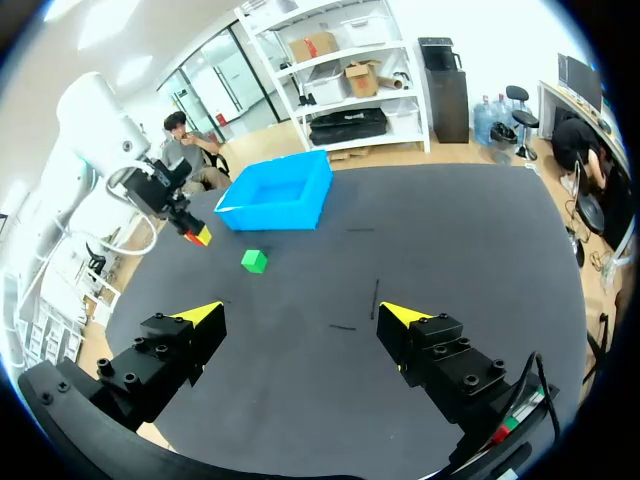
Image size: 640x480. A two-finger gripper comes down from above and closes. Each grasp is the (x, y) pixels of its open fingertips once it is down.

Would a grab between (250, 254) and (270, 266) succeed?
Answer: Yes

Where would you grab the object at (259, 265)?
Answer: [[240, 264], [275, 265]]

